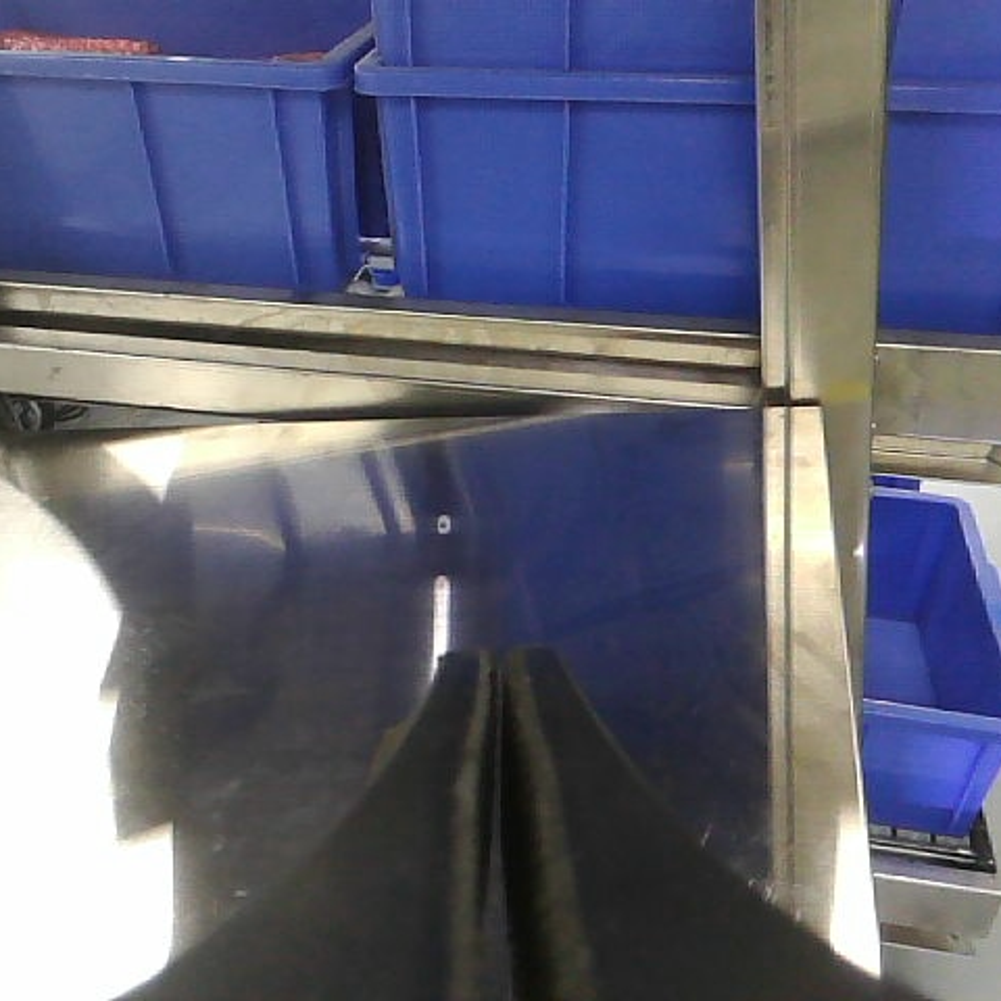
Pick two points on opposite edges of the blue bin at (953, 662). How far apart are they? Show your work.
Actual span ≈ 37.4 cm
Edges: (949, 832), (958, 501)
Span in the image = √((958 − 949)² + (832 − 501)²) = 331 px
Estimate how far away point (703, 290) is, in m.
0.710
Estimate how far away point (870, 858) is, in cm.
40.0
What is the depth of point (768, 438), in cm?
60.8
